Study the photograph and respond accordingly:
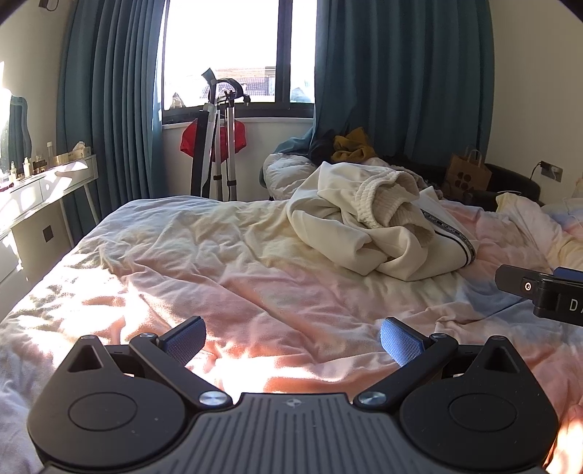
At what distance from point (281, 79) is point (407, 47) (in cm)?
89.8

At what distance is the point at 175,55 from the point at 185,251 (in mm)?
1780

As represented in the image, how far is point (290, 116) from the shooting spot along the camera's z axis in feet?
5.34

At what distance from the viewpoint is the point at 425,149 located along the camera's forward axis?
5.356 feet

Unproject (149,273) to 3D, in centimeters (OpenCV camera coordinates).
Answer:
(-22.6, 3.4, 37.8)

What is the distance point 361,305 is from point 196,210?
412 mm

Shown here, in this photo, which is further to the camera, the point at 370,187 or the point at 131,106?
the point at 131,106

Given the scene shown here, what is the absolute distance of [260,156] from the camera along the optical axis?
1632mm

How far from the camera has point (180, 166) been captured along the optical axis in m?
1.61

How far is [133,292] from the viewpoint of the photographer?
330 millimetres

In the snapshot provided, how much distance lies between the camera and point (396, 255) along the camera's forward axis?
0.45m

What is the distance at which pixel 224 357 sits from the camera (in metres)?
0.27

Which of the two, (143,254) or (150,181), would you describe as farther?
(150,181)

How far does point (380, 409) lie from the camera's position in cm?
5.4

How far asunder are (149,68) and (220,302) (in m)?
1.70

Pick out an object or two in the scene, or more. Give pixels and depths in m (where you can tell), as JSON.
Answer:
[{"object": "bed", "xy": [219, 270], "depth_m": 0.422}, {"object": "white dresser", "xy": [44, 190]}, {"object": "crumpled cream garment", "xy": [375, 226], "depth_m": 0.471}, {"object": "red garment", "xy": [190, 140]}]

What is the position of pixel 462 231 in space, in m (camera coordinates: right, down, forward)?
(0.376, -0.046, 0.522)

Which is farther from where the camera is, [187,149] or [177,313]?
[187,149]
